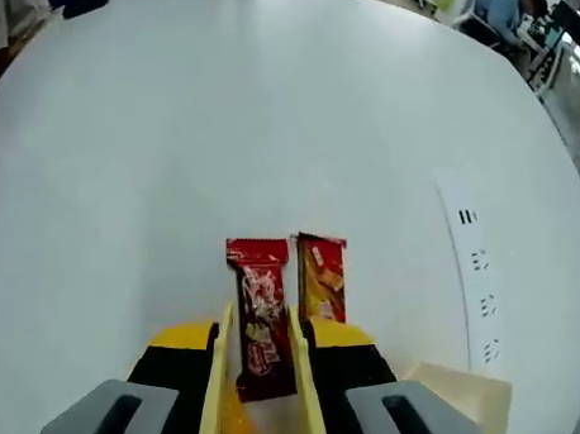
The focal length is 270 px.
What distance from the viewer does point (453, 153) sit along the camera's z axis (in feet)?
0.791

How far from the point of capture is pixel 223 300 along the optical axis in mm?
151

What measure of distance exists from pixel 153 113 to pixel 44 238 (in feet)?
0.455

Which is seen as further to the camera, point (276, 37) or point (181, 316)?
point (276, 37)

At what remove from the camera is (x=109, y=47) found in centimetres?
22.3

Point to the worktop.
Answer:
(232, 111)

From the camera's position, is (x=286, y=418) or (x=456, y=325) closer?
(x=286, y=418)

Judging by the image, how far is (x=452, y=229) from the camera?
202 millimetres

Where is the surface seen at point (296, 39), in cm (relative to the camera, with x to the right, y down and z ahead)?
(1.4, -21.2, 27.1)

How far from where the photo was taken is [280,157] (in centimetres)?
19.7

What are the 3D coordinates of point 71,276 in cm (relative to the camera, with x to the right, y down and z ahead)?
(-14.4, 4.4, 13.2)

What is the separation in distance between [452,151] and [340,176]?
14.8 centimetres

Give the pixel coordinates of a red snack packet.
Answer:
(260,320)

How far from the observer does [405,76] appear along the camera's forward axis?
0.282m

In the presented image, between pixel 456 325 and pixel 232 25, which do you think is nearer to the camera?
pixel 456 325

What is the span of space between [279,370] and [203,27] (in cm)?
35.8

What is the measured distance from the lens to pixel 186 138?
18.9 cm

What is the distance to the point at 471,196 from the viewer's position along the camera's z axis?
0.731 feet

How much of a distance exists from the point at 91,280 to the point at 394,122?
0.288 meters
